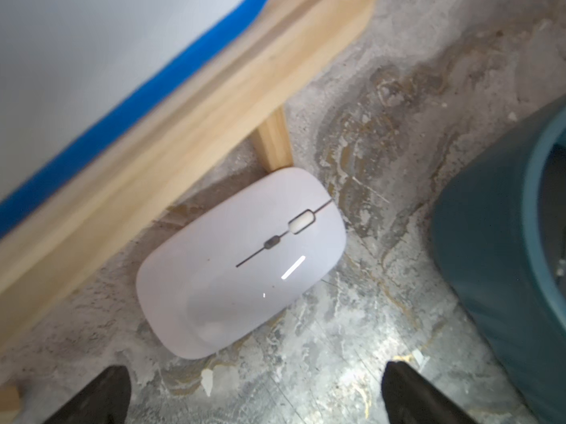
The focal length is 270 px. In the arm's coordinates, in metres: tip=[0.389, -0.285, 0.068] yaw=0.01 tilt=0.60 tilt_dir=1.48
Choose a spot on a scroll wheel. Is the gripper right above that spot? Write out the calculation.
Scroll wheel: at (304, 218)
Going straight down, the gripper lands at: (250, 331)
Offset right in the picture ~ 0.025 m
Offset up in the picture ~ 0.055 m
Picture right, in the arm's axes = (cos(yaw), sin(yaw)) = (cos(0.01), sin(0.01)) = (1.000, 0.010)
Picture up, in the arm's axes = (-sin(yaw), cos(yaw)) = (-0.010, 1.000)
Move = offset right * picture right + offset up * picture up = 0.025 * (1.000, 0.010) + 0.055 * (-0.010, 1.000) = (0.024, 0.055) m
New position = tip + move = (0.389, -0.285) + (0.024, 0.055) = (0.413, -0.230) m
Length of the move = sqrt(0.024**2 + 0.055**2) = 0.060 m
Lined up (within 0.02 m)? 0.060 >= 0.02, so no
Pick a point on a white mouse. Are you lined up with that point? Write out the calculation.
White mouse: at (237, 265)
Going straight down, the gripper lands at: (250, 331)
Offset right in the picture ~ -0.008 m
Offset up in the picture ~ 0.034 m
Picture right, in the arm's axes = (cos(yaw), sin(yaw)) = (cos(0.01), sin(0.01)) = (1.000, 0.010)
Picture up, in the arm's axes = (-sin(yaw), cos(yaw)) = (-0.010, 1.000)
Move = offset right * picture right + offset up * picture up = -0.008 * (1.000, 0.010) + 0.034 * (-0.010, 1.000) = (-0.008, 0.034) m
New position = tip + move = (0.389, -0.285) + (-0.008, 0.034) = (0.381, -0.251) m
Length of the move = sqrt((-0.008)**2 + 0.034**2) = 0.035 m
Lined up (within 0.02 m)? 0.035 >= 0.02, so no
